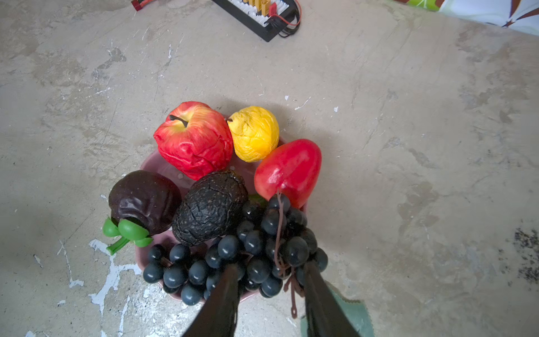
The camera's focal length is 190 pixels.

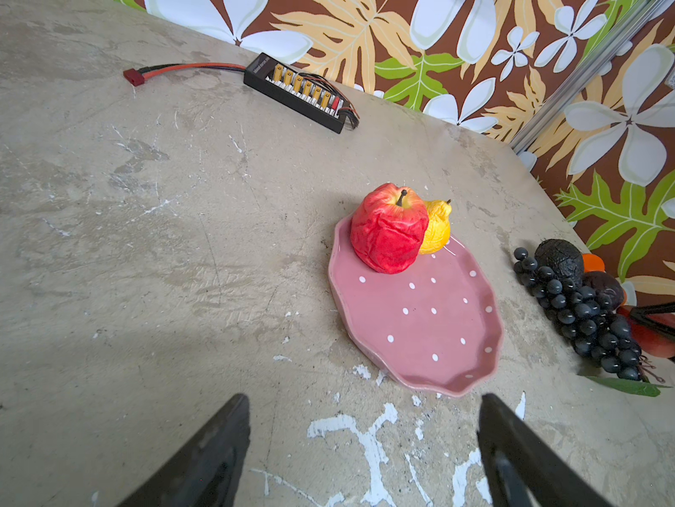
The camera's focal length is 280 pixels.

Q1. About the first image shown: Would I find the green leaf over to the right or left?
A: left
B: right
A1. A: left

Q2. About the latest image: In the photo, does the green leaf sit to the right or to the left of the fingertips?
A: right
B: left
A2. A: right

